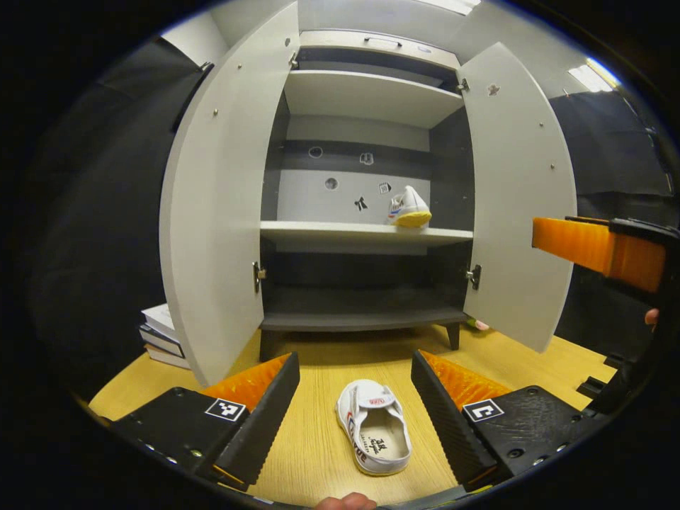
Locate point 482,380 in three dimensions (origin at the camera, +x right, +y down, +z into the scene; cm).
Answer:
(7.3, 7.6, 8.4)

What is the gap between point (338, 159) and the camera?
639 mm

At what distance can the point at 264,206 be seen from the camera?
48.0 centimetres

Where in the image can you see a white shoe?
(373,433)

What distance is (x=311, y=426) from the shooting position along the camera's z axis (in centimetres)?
23.7

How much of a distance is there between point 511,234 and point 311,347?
0.489 meters

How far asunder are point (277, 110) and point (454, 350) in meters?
0.757

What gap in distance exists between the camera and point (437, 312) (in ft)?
1.392

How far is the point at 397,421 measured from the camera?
222mm

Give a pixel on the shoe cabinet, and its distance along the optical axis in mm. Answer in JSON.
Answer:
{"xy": [365, 234], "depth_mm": 415}

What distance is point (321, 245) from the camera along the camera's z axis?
1.939 feet

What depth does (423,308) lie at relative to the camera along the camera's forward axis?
17.66 inches

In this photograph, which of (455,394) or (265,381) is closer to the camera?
(455,394)

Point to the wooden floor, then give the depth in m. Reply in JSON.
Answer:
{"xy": [520, 361], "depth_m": 0.333}

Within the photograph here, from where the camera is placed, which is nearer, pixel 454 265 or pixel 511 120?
pixel 511 120

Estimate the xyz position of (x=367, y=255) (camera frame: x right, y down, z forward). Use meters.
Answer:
(0.074, 0.001, 0.614)

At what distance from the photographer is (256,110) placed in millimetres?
265

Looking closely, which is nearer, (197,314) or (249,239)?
(197,314)

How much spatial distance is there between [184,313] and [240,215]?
175 mm

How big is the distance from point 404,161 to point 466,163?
24.9 cm
